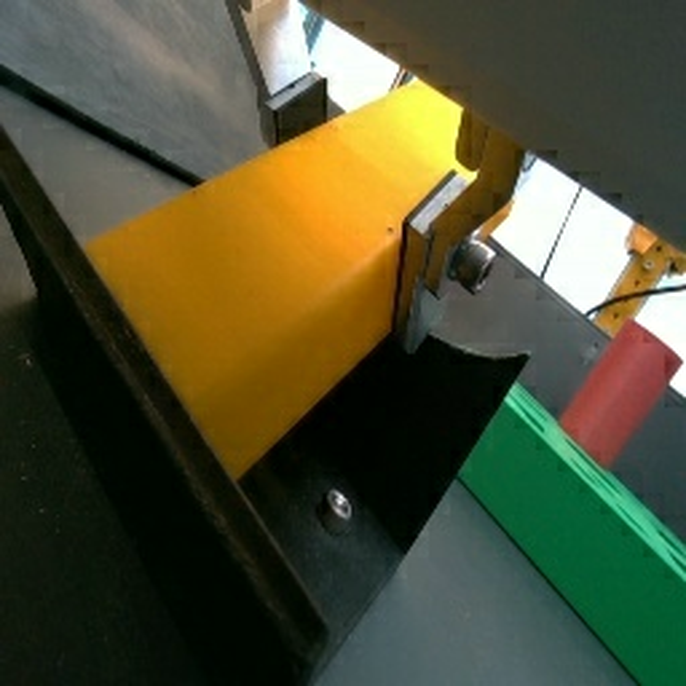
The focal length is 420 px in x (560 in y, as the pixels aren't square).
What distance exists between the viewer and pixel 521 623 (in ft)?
0.622

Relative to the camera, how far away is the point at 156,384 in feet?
0.233

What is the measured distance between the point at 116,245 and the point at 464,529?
0.200 m

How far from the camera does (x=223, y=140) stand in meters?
0.403

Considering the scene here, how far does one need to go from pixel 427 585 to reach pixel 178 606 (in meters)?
0.105

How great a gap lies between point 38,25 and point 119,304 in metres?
0.268

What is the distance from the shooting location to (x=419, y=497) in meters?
0.148

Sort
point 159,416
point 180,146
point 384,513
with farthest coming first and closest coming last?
point 180,146 > point 384,513 > point 159,416

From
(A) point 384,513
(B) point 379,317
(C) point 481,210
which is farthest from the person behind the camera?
(A) point 384,513

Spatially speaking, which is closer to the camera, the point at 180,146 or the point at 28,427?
the point at 28,427

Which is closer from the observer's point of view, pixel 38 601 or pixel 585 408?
pixel 38 601

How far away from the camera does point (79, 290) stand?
0.080 meters

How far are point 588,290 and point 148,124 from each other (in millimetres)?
1300

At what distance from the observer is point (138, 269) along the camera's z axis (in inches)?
3.55

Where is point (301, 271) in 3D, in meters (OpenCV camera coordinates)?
(-0.008, -0.012, 0.096)

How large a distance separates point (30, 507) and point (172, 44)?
1.169 ft

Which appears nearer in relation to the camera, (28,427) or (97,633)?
(97,633)

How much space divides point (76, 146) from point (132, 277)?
0.691 feet

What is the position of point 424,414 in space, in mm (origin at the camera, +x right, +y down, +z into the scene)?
(32, 19, 148)

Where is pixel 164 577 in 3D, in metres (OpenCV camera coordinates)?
(-0.037, 0.038, 0.090)

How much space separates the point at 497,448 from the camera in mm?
265

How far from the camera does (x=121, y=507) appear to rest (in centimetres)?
9.6

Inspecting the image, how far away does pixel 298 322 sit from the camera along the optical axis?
0.090m
